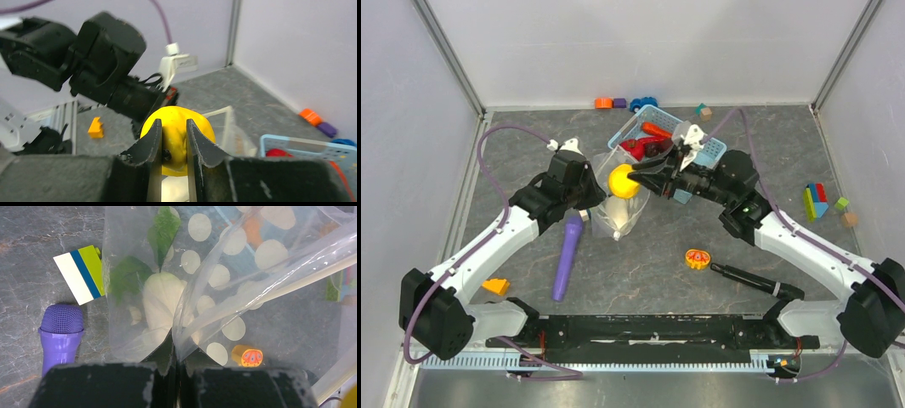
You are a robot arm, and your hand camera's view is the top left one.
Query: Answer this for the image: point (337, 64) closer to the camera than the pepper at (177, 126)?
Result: no
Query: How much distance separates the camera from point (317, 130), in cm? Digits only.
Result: 55.0
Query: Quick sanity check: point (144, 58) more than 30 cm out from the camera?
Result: yes
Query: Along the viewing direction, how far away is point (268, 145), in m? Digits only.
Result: 0.454
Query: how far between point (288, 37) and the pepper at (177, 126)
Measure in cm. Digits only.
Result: 62.6
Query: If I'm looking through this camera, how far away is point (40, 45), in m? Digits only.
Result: 0.211
